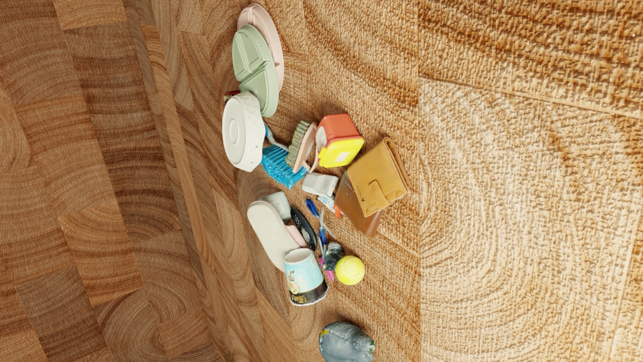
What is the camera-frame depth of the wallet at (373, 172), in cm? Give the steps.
Opposite edges: (363, 154), (390, 204)
Real span across the line of sight: about 10.3 cm
Apparent span = sqrt((390 - 363)^2 + (204 - 154)^2) = 57 px
Focal length: about 460 px
Depth = focal length * real span / apparent span = 460 * 10.3 / 57 = 83.1 cm
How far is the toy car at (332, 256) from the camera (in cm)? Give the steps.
Opposite edges: (337, 242), (328, 270)
Real span across the line of sight: about 7.1 cm
Apparent span = sqrt((337 - 328)^2 + (270 - 242)^2) = 29 px
Depth = focal length * real span / apparent span = 460 * 7.1 / 29 = 112.6 cm
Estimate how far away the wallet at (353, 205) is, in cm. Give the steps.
Opposite edges: (338, 186), (377, 227)
Real span across the line of sight: about 11.6 cm
Apparent span = sqrt((377 - 338)^2 + (227 - 186)^2) = 57 px
Depth = focal length * real span / apparent span = 460 * 11.6 / 57 = 93.6 cm
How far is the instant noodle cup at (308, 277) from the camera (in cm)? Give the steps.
Opposite edges: (300, 248), (310, 304)
Real span across the line of sight: about 15.1 cm
Apparent span = sqrt((310 - 300)^2 + (304 - 248)^2) = 57 px
Depth = focal length * real span / apparent span = 460 * 15.1 / 57 = 121.9 cm
